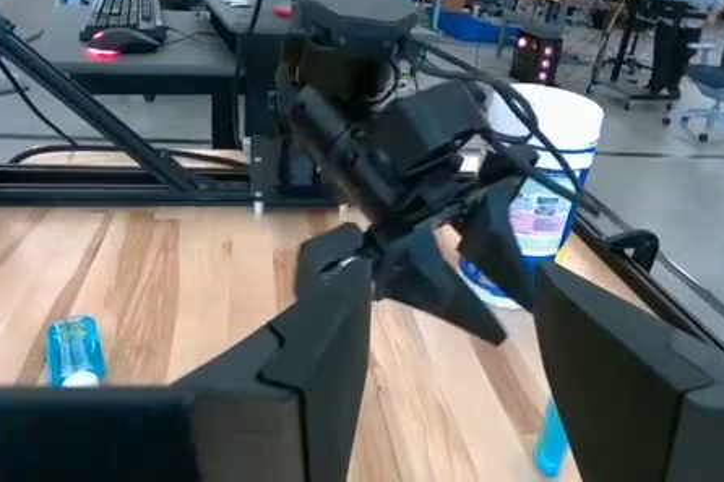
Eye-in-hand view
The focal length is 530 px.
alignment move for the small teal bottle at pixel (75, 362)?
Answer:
left by 0.255 m, then down by 0.201 m
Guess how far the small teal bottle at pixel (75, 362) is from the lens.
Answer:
0.390 m
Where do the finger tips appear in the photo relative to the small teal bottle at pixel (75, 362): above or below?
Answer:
above
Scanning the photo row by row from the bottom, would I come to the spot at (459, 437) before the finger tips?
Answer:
yes
